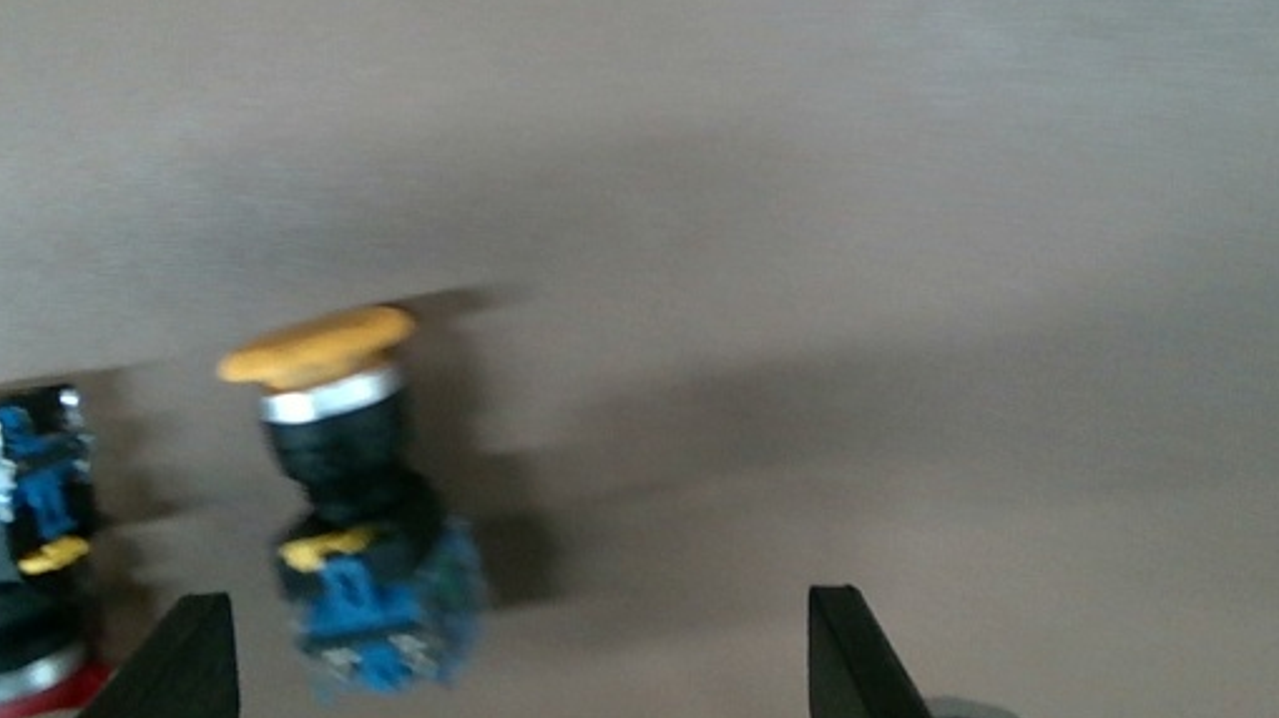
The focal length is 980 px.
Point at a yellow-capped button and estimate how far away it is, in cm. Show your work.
Position in the image: (320, 350)
Edge pixels: (225, 378), (414, 324)
Size in the image = √((414 − 225)² + (378 − 324)²) = 197 px
True size ≈ 4.0 cm
Depth = focal length × true size / size in the image = 980 × 4.0 / 197 = 19.9 cm
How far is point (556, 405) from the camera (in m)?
0.22
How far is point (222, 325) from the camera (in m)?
0.23
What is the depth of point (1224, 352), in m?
0.19
